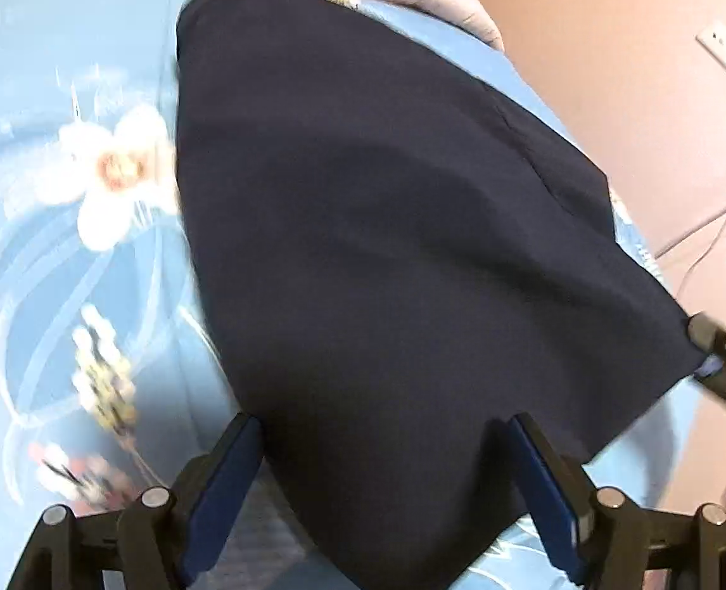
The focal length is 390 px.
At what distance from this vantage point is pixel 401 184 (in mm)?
146

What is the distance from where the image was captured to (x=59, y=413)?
0.095 m

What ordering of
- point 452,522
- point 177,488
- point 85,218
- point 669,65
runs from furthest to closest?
point 669,65 > point 85,218 > point 452,522 > point 177,488

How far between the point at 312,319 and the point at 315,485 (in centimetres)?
5.0

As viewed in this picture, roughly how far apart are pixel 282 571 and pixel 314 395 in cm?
6.1

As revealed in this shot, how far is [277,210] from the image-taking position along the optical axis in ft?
0.450

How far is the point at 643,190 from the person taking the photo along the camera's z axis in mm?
756

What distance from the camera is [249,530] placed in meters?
0.105

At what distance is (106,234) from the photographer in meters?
0.131

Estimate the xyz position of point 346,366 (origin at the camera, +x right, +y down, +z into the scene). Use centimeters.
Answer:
(-0.5, 2.1, 11.5)

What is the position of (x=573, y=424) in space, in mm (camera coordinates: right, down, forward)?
(81, 50, 131)

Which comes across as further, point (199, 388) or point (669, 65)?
point (669, 65)

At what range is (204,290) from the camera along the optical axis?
130 mm

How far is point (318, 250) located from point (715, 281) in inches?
37.71

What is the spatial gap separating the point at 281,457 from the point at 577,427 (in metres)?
0.111

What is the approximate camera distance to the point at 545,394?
12.9 cm

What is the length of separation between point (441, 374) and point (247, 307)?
65 mm

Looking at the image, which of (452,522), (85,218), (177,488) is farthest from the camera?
(85,218)

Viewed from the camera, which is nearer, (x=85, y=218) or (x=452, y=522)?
(x=452, y=522)

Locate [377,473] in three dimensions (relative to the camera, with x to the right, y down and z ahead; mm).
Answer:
(4, 51, 103)

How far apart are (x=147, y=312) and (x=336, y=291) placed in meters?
0.069

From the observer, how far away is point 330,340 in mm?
118
